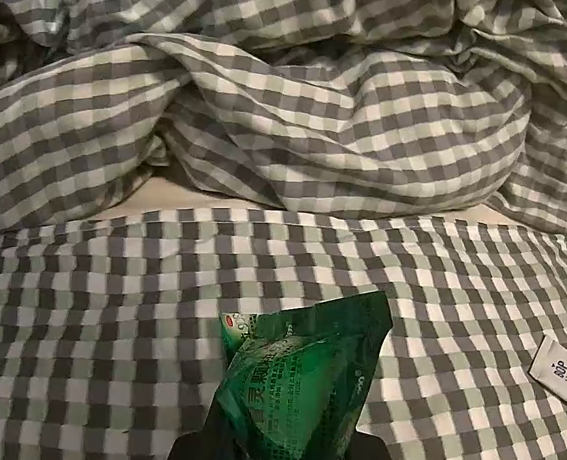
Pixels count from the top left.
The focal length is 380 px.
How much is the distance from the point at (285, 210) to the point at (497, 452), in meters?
0.166 m
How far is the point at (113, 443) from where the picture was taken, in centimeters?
11.1 cm.
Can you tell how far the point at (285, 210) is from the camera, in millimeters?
Approximately 219 mm.
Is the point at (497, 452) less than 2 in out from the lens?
no
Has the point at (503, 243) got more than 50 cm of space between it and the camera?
no
